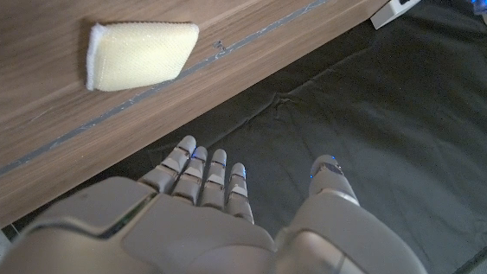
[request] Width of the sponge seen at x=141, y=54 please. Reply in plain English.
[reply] For the sponge seen at x=141, y=54, the width is 63 millimeters.
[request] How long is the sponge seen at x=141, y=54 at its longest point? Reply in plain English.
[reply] The physical length of the sponge seen at x=141, y=54 comes to roughly 102 millimeters.
